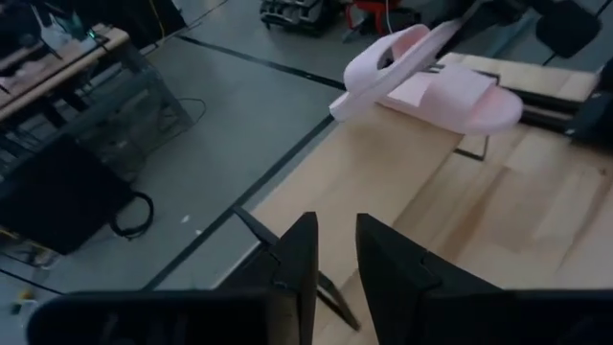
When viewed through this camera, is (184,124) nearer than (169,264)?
No

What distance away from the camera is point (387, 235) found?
8.6 cm

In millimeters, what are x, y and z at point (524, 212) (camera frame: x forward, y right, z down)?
(506, 355, 61)

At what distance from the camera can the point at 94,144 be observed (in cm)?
257.4

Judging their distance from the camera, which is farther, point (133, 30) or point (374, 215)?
point (133, 30)

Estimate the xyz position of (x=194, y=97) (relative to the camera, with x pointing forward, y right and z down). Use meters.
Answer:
(3.146, -1.157, -0.793)

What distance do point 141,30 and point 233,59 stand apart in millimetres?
1761

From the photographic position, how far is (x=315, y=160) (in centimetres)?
53.2

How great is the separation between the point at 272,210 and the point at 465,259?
0.315m

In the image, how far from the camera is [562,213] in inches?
19.16

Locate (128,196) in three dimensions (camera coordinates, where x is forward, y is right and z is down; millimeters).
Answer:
(2336, -1363, 164)

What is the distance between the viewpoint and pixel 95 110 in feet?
7.604

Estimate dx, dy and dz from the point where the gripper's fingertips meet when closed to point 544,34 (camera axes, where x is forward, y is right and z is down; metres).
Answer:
(0.137, 0.180, -0.132)

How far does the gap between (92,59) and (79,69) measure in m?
0.104

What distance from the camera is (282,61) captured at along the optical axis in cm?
307.4

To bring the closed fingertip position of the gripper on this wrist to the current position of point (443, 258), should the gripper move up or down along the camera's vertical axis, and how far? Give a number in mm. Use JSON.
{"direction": "down", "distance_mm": 115}

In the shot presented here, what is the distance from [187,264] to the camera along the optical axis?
1804mm

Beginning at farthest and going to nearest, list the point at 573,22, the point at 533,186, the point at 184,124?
the point at 184,124
the point at 533,186
the point at 573,22

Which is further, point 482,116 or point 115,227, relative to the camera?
point 115,227

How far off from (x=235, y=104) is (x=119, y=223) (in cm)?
134.9

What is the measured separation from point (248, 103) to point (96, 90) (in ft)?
4.285

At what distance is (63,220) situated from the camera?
206.3cm

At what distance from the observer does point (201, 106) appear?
2.979 meters

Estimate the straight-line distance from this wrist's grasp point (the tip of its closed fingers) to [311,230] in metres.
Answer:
0.023

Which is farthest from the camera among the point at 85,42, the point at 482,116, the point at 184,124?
the point at 184,124

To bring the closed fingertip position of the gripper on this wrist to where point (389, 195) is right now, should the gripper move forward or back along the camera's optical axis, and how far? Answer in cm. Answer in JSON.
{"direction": "forward", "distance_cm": 32.8}

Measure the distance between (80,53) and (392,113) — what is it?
2.434 meters
